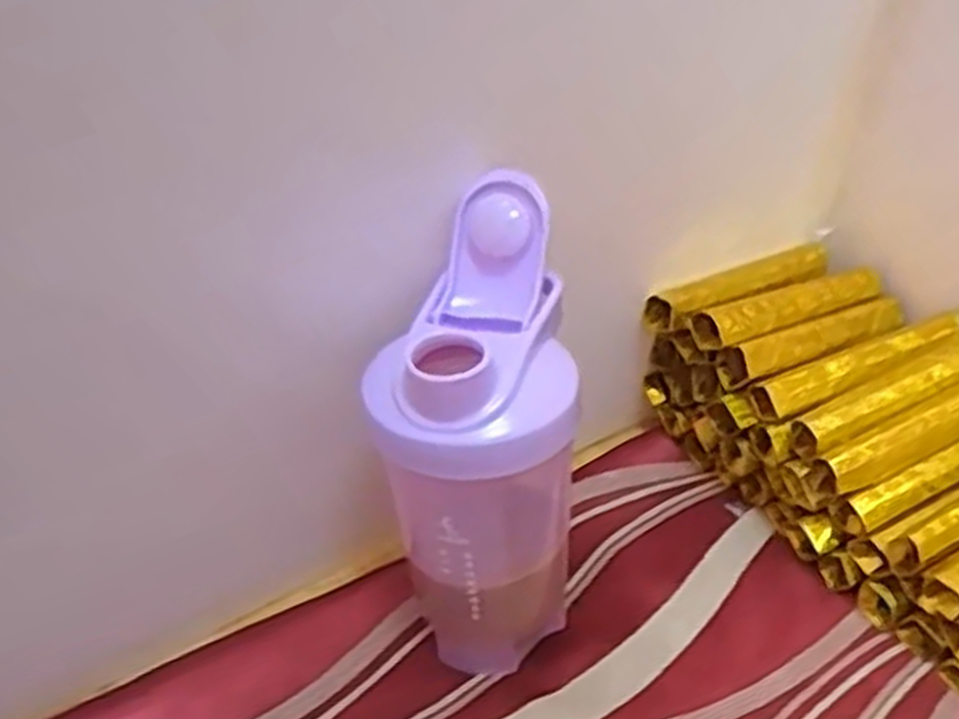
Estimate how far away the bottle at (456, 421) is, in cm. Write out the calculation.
Edges: (459, 206), (535, 647)
Actual size ~ 19.9 cm
Size in pixels = sqrt((535 - 459)**2 + (647 - 206)**2) = 448 px
Focal length ~ 970 px
Depth = focal length * actual size / size in pixels = 970 * 19.9 / 448 = 43.1 cm
